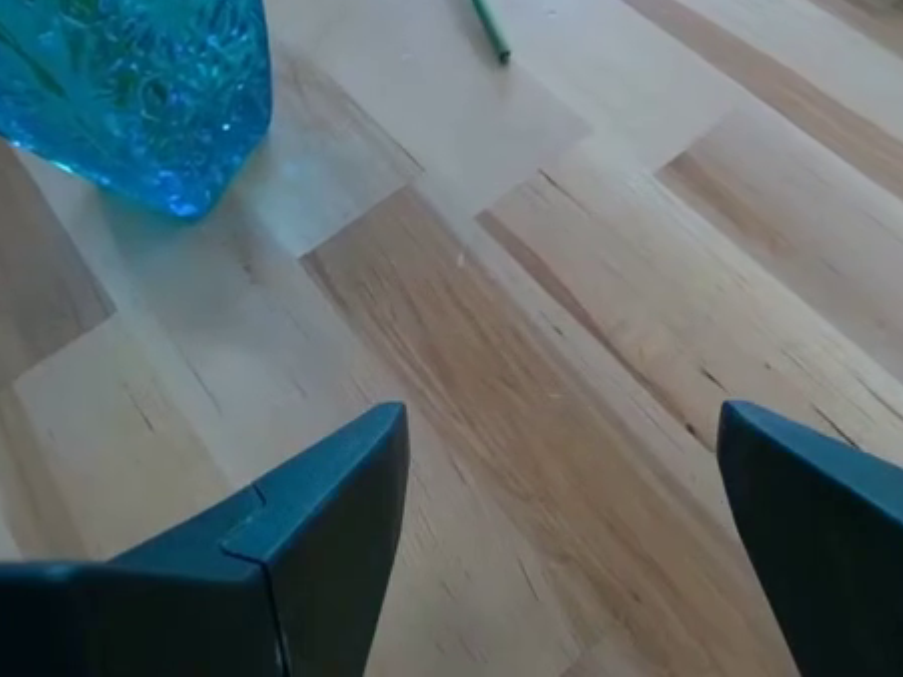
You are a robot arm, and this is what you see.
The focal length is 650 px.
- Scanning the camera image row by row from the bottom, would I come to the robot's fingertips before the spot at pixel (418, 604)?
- no
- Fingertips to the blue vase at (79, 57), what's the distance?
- roughly 11.7 cm
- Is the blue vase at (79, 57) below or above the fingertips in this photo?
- above
